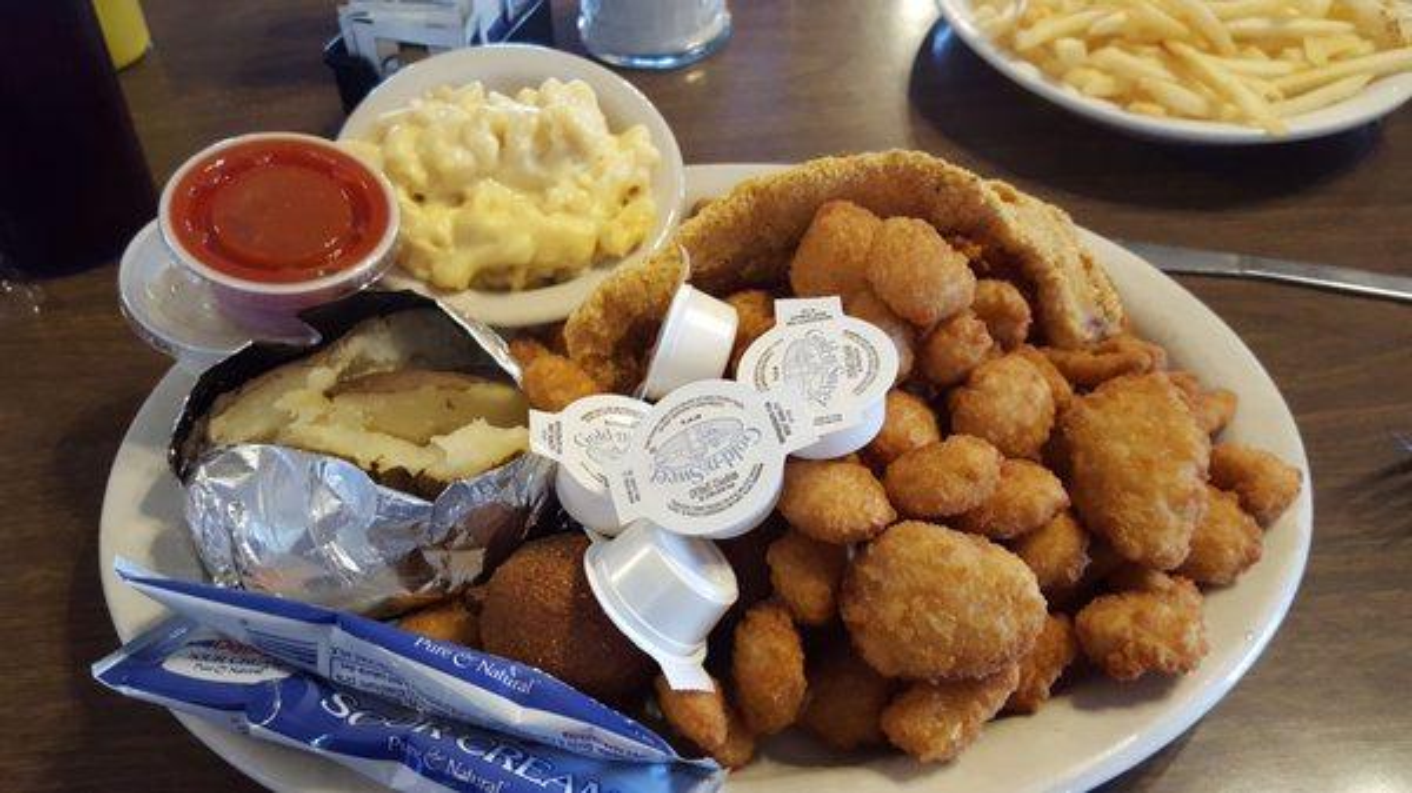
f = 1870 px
length of the blue and white packet located at column 410, row 671 (mm):
128
camera depth of the fried scallop located at column 940, row 603 (mm):
381
the white oval plate located at column 509, row 81 span across (mm):
91
gripper opening for the fried scallop located at column 940, row 603 (mm):
41
the aluminum foil wrapper located at column 340, row 500 measured width (mm):
79
measured distance the aluminum foil wrapper located at column 340, row 500 to the white oval plate located at column 509, row 81 (mm):
185
measured depth of the blue and white packet located at column 410, row 671 (mm):
381
